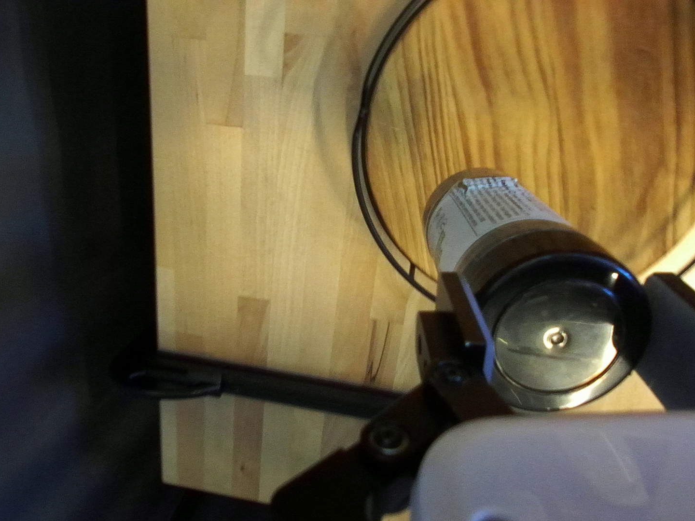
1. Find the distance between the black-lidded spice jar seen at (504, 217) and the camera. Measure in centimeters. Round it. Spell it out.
eighteen centimetres
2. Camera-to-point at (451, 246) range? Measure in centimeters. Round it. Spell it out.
nineteen centimetres
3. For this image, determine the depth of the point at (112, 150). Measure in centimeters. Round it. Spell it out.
fifty-seven centimetres
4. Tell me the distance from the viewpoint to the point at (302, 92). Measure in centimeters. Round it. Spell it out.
thirty-seven centimetres
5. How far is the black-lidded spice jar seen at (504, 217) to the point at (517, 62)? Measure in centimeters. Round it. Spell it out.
eighteen centimetres
